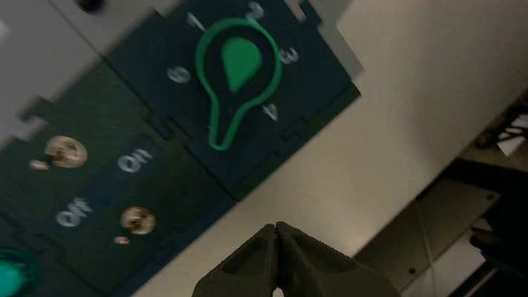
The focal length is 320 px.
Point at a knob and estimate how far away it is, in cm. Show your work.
Position in the image: (238, 62)
Endpoints: (203, 88), (281, 75)
Span in pixels = √((281 − 203)² + (88 − 75)²) = 79 px
True span ≈ 4.0 cm
Depth = focal length × true span / span in pixels = 320 × 4.0 / 79 = 16.2 cm
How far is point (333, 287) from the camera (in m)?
0.079
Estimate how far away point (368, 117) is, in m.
0.289
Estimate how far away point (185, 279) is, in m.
0.295
